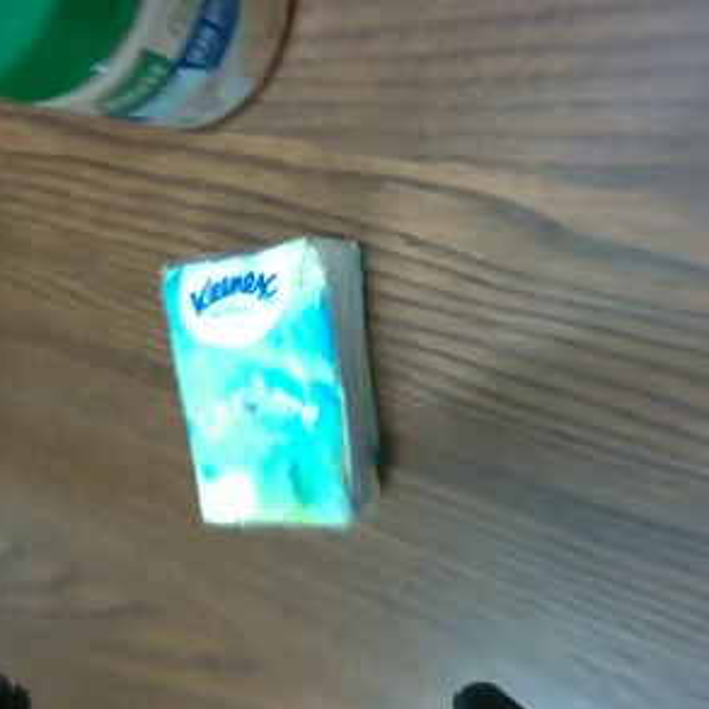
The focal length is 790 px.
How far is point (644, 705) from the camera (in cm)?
19.9
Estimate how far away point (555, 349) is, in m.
0.19
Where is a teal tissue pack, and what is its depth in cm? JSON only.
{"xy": [267, 310], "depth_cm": 20.0}
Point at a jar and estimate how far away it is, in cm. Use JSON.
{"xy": [153, 61], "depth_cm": 17.8}
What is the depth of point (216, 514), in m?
0.23
